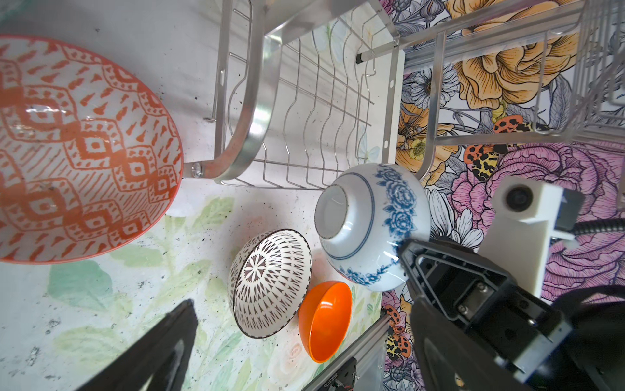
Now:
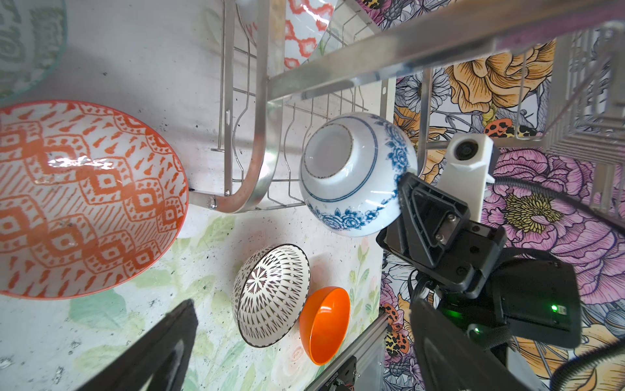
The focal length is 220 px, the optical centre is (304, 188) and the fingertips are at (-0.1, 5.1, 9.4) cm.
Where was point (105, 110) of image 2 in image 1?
[92, 57]
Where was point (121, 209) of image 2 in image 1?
[110, 178]
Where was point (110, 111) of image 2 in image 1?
[98, 59]
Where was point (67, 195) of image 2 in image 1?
[50, 156]
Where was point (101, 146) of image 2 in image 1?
[89, 104]
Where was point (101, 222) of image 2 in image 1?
[86, 189]
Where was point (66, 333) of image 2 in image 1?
[44, 310]
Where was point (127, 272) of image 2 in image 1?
[112, 241]
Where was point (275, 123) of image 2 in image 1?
[270, 81]
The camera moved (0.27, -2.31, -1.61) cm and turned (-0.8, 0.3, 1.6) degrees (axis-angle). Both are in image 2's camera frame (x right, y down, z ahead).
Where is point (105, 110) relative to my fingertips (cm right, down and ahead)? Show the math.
In image 1: (92, 57)
Lens distortion: small
Without the rotation = (92, 57) rotated by (0.8, -0.3, -1.6) degrees = (84, 58)
Parallax in y = 58 − 110 = -52 px
Pixels from centre = 58 − 188 = -130 px
Depth = (focal length × move down − pixels from centre × move ahead) / parallax = (220 × (-2.31) − (-130) × (-1.61)) / (-52) = (-508.2 − 209.3) / (-52) = -717.5 / (-52) = 13.8 cm
Right of the camera ≈ -12.5 cm
Down from the camera ≈ -4.5 cm
Offset = (right, down, depth) − fingertips = (-12.5, -4.5, 13.8) − (-0.1, 5.1, 9.4) = (-12.4, -9.6, 4.4) cm
If I closed now, would that point be between the fingertips? no
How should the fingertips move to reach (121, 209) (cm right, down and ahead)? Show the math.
In image 1: (110, 178)
Lens distortion: small
Without the rotation = (110, 178) rotated by (0.8, -0.3, -1.6) degrees = (108, 180)
Parallax in y = 180 − 209 = -29 px
Pixels from centre = 180 − 188 = -8 px
Depth = (focal length × move down − pixels from centre × move ahead) / parallax = (220 × (-2.31) − (-8) × (-1.61)) / (-29) = (-508.2 − 12.88) / (-29) = -521.08 / (-29) = 18.0 cm
Right of the camera = (x − centre x) × depth / focal length = (121 − 304) × 18.0 / 220 = -15.0 cm
Down from the camera = (y − centre y) × depth / focal length = (209 − 188) × 18.0 / 220 = 1.7 cm
Offset = (right, down, depth) − fingertips = (-15.0, 1.7, 18.0) − (-0.1, 5.1, 9.4) = (-14.9, -3.4, 8.6) cm
If I closed now, would that point be between the fingertips? no
